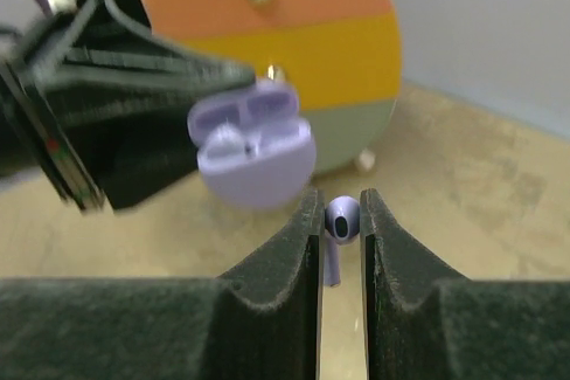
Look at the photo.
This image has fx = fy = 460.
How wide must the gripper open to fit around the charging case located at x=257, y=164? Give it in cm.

The true width of the charging case located at x=257, y=164 is 4.7 cm.

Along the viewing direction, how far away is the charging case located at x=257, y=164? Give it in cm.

Measured from the camera, the charging case located at x=257, y=164 is 18.5 cm away.

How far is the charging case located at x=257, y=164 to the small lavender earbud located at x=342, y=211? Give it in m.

The actual distance between the charging case located at x=257, y=164 and the small lavender earbud located at x=342, y=211 is close to 0.054 m.

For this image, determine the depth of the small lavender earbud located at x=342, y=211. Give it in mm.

The camera sees the small lavender earbud located at x=342, y=211 at a depth of 145 mm.

